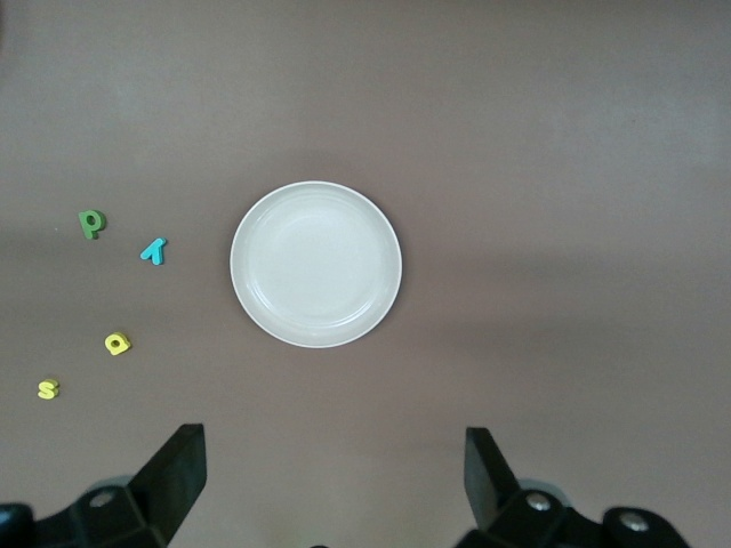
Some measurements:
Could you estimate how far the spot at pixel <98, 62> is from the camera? Approximately 0.483 m.
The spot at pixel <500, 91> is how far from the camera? Approximately 0.494 m.
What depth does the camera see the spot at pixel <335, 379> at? Approximately 0.574 m.
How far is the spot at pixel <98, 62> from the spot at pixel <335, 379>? Approximately 0.459 m.
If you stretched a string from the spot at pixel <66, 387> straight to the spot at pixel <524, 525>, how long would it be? Approximately 0.651 m.
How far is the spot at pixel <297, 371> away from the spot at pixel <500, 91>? Approximately 0.416 m.
